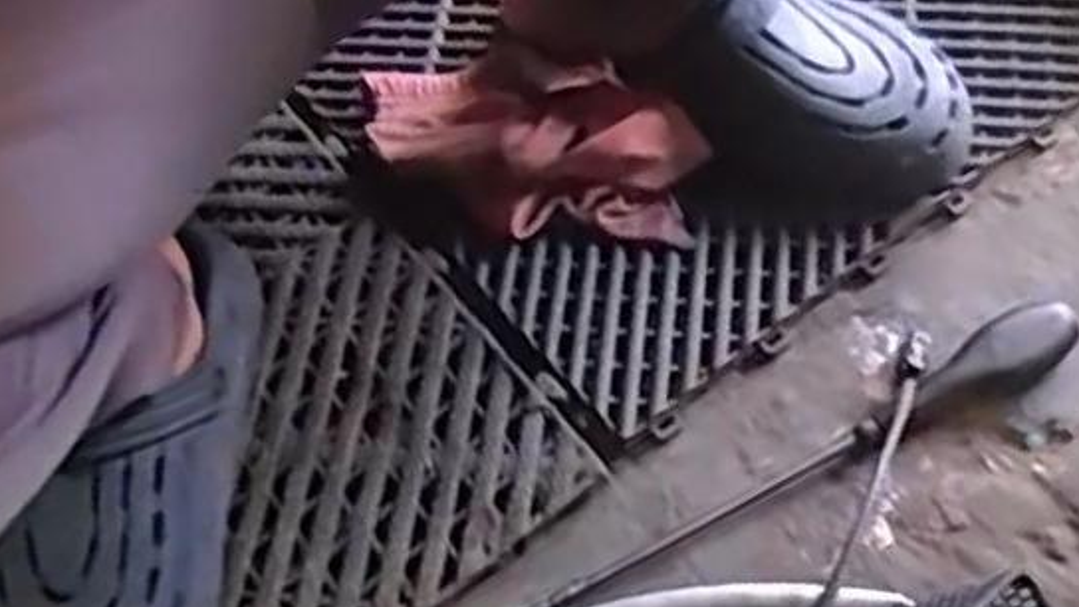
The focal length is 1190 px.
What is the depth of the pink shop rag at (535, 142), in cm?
62.5
